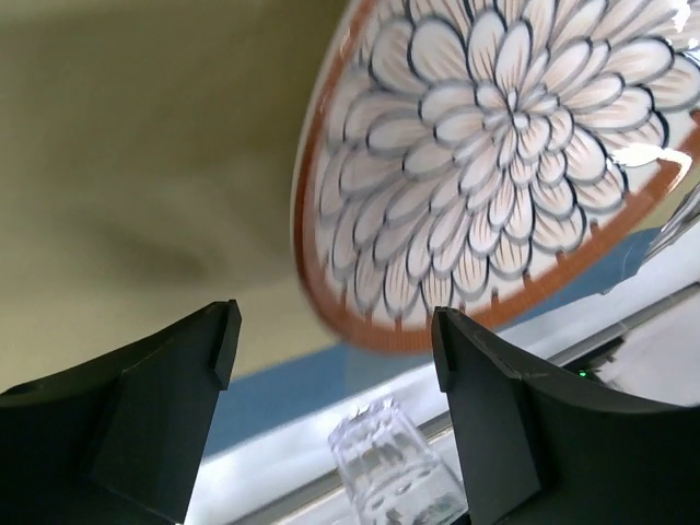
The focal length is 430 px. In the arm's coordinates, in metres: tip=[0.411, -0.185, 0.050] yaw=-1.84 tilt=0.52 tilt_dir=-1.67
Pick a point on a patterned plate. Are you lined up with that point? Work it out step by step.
Patterned plate: pixel (489, 141)
Where the gripper would land: (332, 314)
Offset right in the picture ≈ 0.081 m
Offset up in the picture ≈ 0.033 m
Picture right, in the arm's axes = (cos(yaw), sin(yaw)) = (cos(-1.84), sin(-1.84)) = (-0.266, -0.964)
Picture up, in the arm's axes = (-sin(yaw), cos(yaw)) = (0.964, -0.266)
Move = offset right · picture right + offset up · picture up = 0.081 · (-0.266, -0.964) + 0.033 · (0.964, -0.266) = (0.010, -0.087) m
New position = tip + move = (0.411, -0.185) + (0.010, -0.087) = (0.421, -0.272) m
Distance to move = √(0.010² + (-0.087)²) = 0.088 m
Lined up (within 0.02 m)? 0.088 ≥ 0.02, so no
